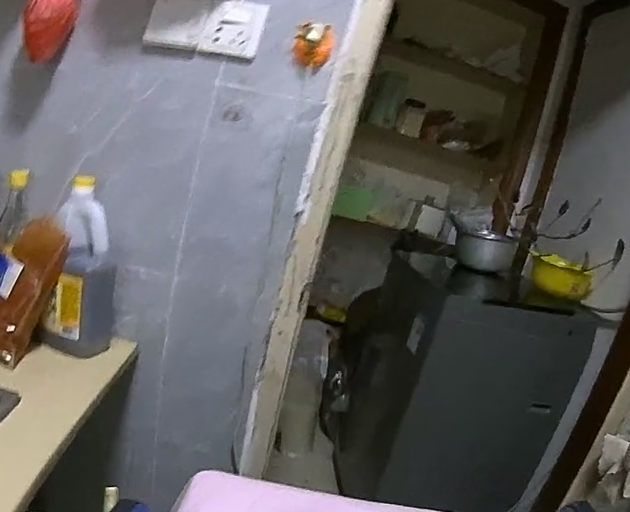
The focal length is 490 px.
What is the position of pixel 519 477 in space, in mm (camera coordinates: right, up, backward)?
(616, -645, -1271)

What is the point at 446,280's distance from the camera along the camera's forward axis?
4.191ft

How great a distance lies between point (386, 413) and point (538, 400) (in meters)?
0.432

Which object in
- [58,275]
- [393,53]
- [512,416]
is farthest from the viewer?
[393,53]

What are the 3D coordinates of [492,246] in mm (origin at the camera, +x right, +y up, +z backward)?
(532, 43, -1424)

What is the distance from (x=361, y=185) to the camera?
1917mm

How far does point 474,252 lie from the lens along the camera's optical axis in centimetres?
144.2

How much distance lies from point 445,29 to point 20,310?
1936 mm

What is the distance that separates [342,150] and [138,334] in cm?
42.5

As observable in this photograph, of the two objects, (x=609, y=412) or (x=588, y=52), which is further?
(x=588, y=52)

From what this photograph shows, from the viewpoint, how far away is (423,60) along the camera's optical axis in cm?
194.2

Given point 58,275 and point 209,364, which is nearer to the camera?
point 58,275

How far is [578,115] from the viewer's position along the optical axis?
164.0 cm

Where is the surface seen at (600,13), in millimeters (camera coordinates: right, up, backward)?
(1077, 1043, -1552)

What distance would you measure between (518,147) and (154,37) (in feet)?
5.401

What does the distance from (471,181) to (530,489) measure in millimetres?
1296

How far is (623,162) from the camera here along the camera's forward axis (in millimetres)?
1292

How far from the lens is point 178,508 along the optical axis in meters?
0.442

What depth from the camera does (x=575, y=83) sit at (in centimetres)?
169.8

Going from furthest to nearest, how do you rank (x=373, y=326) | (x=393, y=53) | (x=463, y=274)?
(x=393, y=53) > (x=373, y=326) > (x=463, y=274)

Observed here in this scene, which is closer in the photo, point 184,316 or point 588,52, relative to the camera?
point 184,316

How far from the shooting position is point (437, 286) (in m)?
1.195

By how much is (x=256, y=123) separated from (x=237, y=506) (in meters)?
0.509
